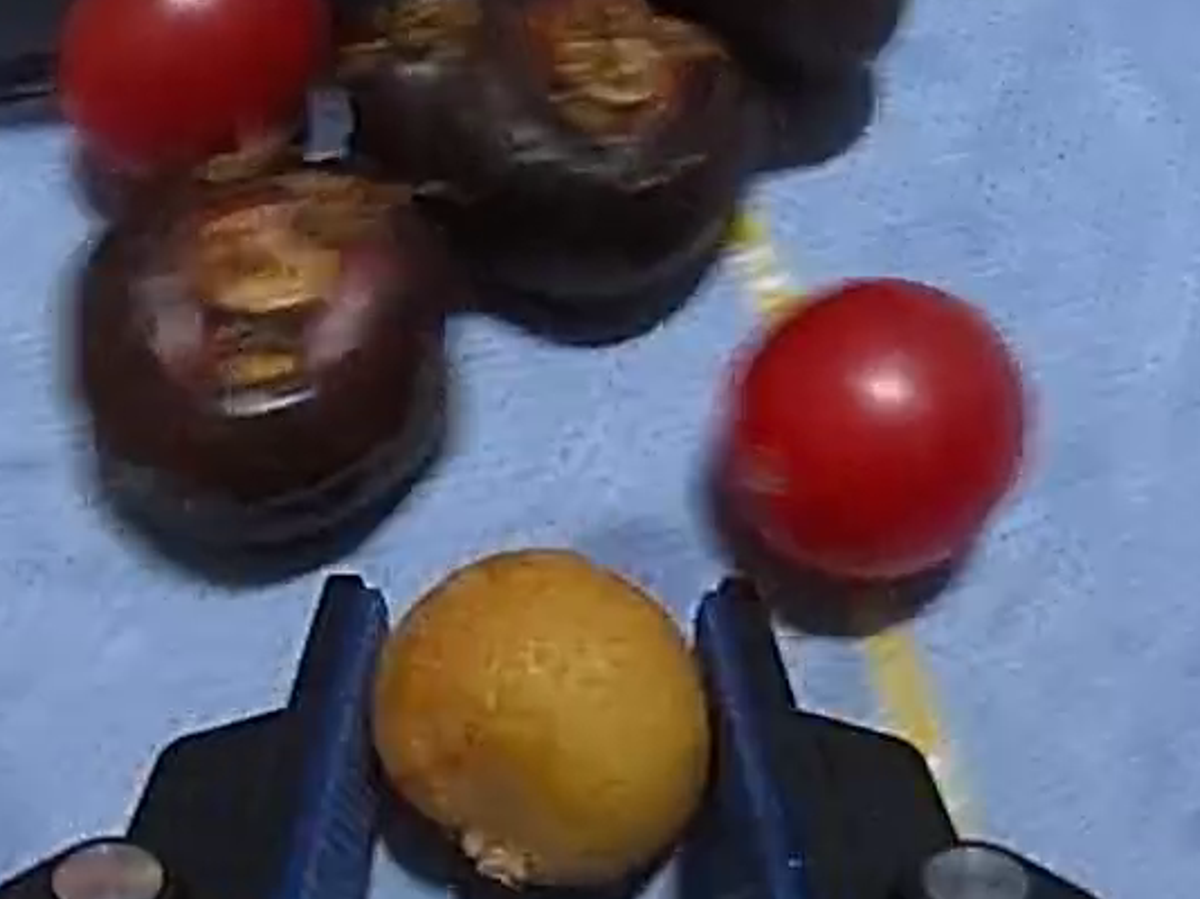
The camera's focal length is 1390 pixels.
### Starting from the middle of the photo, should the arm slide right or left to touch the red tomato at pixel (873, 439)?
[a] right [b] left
[a]

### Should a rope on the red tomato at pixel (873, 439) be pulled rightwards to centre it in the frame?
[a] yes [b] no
[b]

